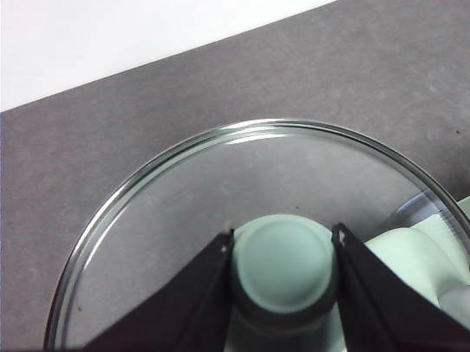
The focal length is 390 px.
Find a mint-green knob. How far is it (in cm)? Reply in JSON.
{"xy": [283, 267], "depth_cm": 10.3}
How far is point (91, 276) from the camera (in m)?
0.143
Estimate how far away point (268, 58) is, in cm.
55.8
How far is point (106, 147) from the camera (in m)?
0.470
